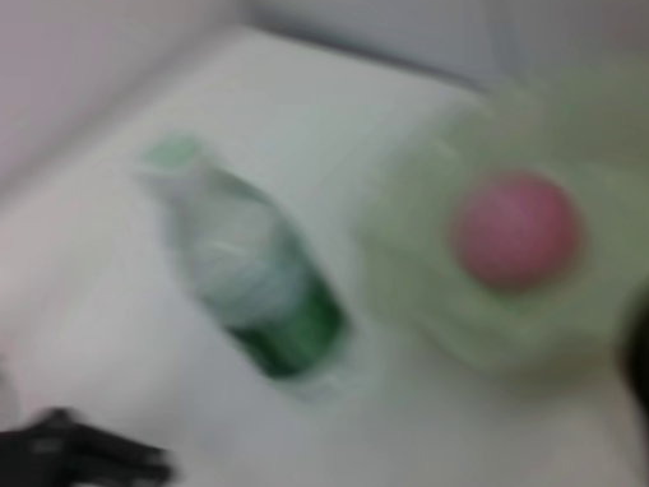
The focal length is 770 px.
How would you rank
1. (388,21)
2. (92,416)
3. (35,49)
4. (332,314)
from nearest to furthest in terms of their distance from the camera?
(332,314), (92,416), (388,21), (35,49)

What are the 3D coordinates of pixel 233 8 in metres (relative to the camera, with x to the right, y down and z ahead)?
(-0.095, -0.249, 0.829)

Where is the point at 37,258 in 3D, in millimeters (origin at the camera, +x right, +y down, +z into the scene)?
(-229, 12, 636)

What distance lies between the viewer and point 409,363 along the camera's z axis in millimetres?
417

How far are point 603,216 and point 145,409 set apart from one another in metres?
0.292

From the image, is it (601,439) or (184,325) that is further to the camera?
(184,325)

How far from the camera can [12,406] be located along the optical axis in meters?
0.529

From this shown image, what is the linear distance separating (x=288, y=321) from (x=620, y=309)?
0.164 metres

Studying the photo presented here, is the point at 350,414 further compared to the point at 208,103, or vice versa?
the point at 208,103

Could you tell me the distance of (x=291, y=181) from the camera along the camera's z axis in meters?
0.570

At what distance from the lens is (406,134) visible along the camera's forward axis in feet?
1.815

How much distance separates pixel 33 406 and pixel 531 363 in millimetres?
328

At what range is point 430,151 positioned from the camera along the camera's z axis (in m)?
0.465

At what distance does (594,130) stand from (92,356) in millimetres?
353

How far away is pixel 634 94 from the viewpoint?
1.382 ft

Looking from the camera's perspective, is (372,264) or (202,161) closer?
(202,161)

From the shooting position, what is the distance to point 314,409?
423mm

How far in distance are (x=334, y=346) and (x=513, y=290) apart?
0.100m

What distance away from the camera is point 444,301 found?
0.415 meters

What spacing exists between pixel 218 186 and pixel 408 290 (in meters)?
0.129

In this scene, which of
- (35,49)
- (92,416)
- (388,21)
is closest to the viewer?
(92,416)

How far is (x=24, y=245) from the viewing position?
65.8cm

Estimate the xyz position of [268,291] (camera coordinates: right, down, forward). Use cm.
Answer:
(-2.6, 2.3, 36.4)
